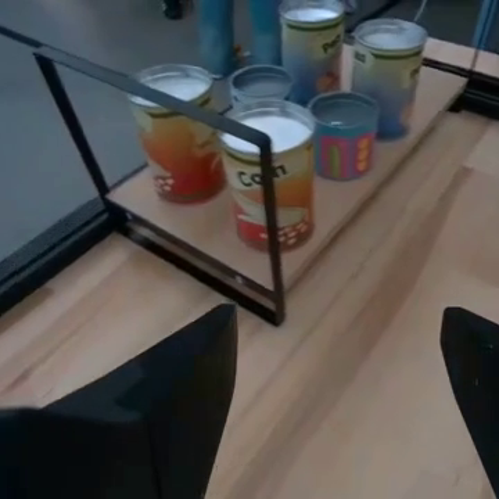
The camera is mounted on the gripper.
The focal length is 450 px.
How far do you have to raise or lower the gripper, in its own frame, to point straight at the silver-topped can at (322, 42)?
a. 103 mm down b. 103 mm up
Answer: b
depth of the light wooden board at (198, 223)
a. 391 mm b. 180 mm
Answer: a
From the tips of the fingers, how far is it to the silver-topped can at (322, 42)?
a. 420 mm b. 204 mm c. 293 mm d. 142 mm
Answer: a
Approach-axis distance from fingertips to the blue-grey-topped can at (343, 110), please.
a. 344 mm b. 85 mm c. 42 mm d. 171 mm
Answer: a
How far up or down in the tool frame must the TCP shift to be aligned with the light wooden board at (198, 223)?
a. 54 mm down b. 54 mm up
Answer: a
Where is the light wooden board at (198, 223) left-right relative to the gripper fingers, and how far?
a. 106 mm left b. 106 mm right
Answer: a
